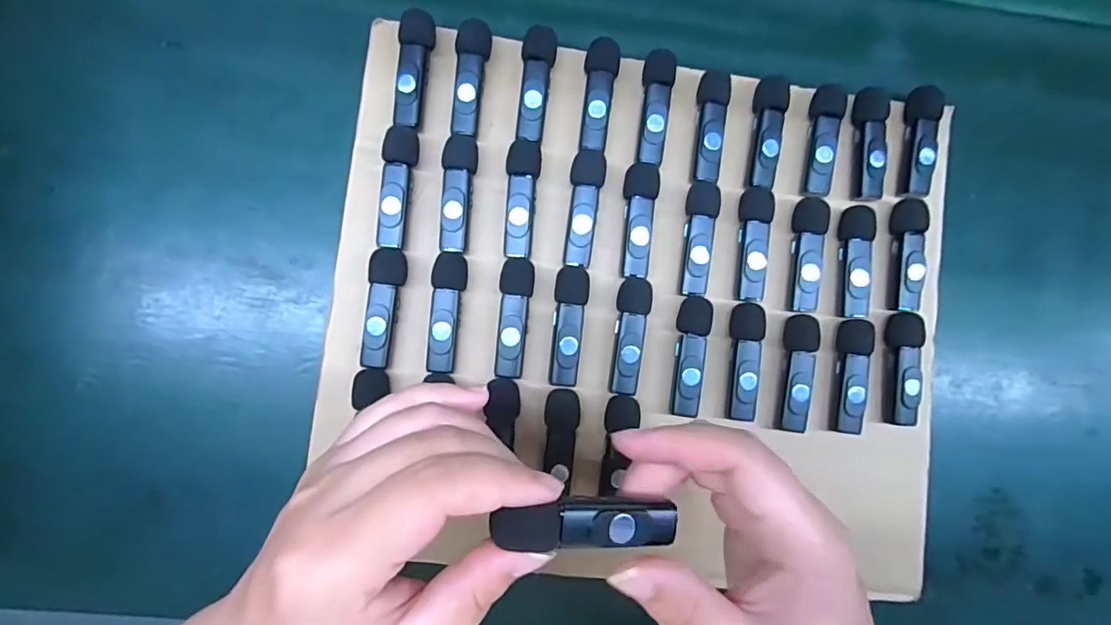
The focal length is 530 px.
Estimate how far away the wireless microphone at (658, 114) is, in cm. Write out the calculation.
Opposite edges: (662, 48), (649, 164)
Physical size parallel to the image plane ~ 6.7 cm
Size in the image = sqrt((662 - 649)**2 + (164 - 48)**2) = 117 px
Depth = focal length * physical size / size in the image = 530 * 6.7 / 117 = 30.4 cm
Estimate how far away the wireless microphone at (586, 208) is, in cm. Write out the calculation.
Opposite edges: (591, 149), (576, 266)
Physical size parallel to the image plane ~ 6.6 cm
Size in the image = sqrt((591 - 576)**2 + (266 - 149)**2) = 118 px
Depth = focal length * physical size / size in the image = 530 * 6.6 / 118 = 29.6 cm
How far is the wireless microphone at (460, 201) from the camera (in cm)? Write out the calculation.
Opposite edges: (461, 134), (456, 252)
Physical size parallel to the image plane ~ 6.5 cm
Size in the image = sqrt((461 - 456)**2 + (252 - 134)**2) = 118 px
Depth = focal length * physical size / size in the image = 530 * 6.5 / 118 = 29.2 cm
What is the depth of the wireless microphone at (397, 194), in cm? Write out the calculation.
Opposite edges: (402, 125), (394, 248)
Physical size parallel to the image plane ~ 6.8 cm
Size in the image = sqrt((402 - 394)**2 + (248 - 125)**2) = 123 px
Depth = focal length * physical size / size in the image = 530 * 6.8 / 123 = 29.3 cm
